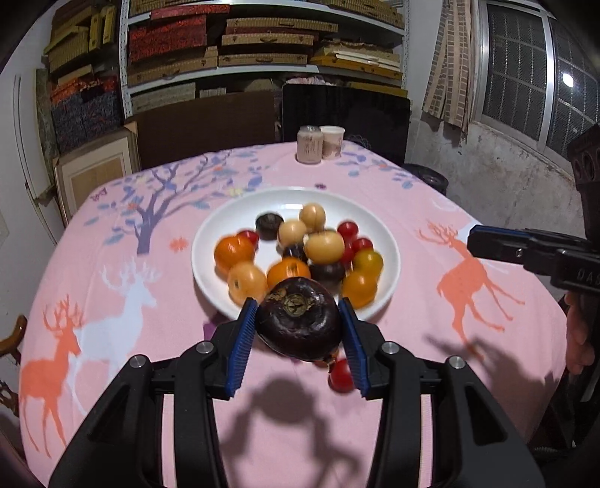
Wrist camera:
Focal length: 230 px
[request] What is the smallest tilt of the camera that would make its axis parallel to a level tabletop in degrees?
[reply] 41
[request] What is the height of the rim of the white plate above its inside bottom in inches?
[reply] 1.2
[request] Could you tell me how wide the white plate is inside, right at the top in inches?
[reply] 9.8
